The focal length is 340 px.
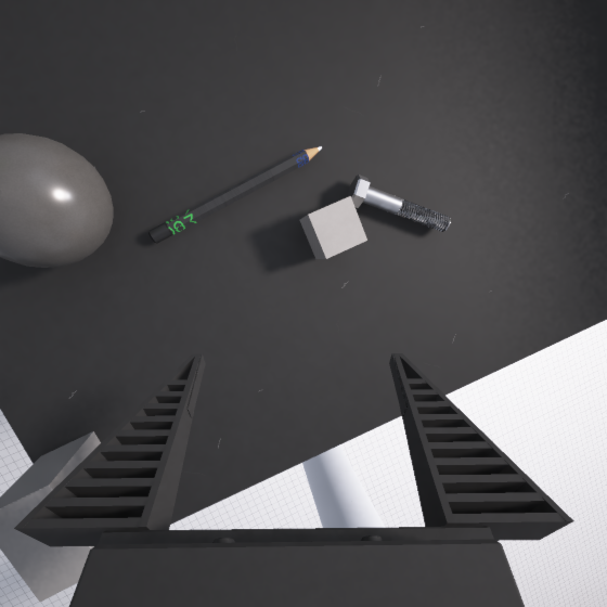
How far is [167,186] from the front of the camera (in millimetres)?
220

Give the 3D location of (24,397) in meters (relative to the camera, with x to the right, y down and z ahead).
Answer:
(-0.181, 0.061, 0.220)

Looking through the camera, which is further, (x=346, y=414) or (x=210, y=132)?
(x=346, y=414)

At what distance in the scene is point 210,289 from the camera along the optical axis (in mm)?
233

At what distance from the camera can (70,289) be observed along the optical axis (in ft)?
0.711

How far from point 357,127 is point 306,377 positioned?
0.184 meters

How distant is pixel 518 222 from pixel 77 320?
1.092ft

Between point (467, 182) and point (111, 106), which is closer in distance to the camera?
point (111, 106)

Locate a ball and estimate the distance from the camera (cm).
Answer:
(50, 203), 15.5 cm

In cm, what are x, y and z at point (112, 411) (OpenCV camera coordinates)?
(-13.1, 7.4, 23.1)

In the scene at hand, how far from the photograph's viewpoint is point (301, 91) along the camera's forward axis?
22.8cm

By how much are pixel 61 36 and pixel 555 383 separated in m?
1.709

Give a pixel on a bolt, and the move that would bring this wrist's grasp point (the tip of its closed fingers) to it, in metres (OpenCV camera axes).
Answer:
(395, 205), offset (0.066, -0.090, 0.098)

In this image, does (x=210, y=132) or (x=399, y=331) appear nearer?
(x=210, y=132)

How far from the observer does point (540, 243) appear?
27.8cm

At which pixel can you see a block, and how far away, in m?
[333,229], 0.214 m

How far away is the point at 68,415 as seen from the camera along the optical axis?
0.743ft

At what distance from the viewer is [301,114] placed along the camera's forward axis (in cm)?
23.0

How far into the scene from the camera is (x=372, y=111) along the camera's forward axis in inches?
9.39

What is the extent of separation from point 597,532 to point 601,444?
42.6 centimetres
